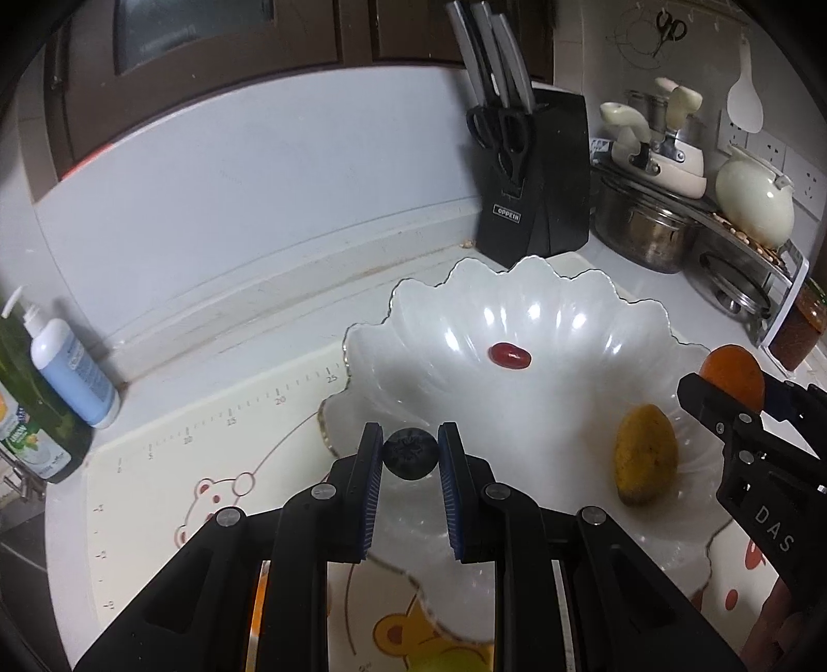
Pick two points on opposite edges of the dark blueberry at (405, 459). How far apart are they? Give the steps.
Real span ≈ 2.1 cm
Endpoints: (395, 475), (426, 431)
Span in pixels = sqrt((426 - 395)^2 + (475 - 431)^2) = 54 px
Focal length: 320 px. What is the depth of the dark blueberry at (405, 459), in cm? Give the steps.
Depth = focal length * real span / span in pixels = 320 * 2.1 / 54 = 12.4 cm
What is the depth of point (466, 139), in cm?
33.8
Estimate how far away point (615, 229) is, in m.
0.400
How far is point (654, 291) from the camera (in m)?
0.349
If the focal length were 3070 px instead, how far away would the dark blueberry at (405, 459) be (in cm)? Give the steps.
Depth = focal length * real span / span in pixels = 3070 * 2.1 / 54 = 119.4 cm
